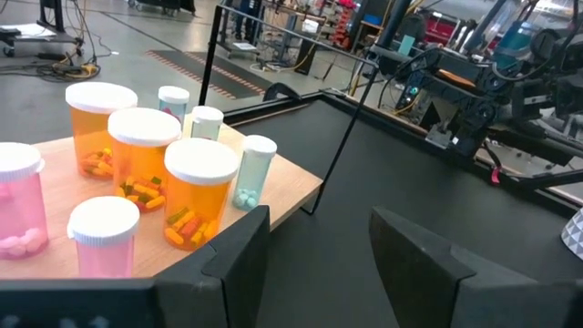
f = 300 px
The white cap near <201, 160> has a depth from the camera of 18.6 centimetres.
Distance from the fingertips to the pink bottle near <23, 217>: 16.4 centimetres.
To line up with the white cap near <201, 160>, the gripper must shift left.
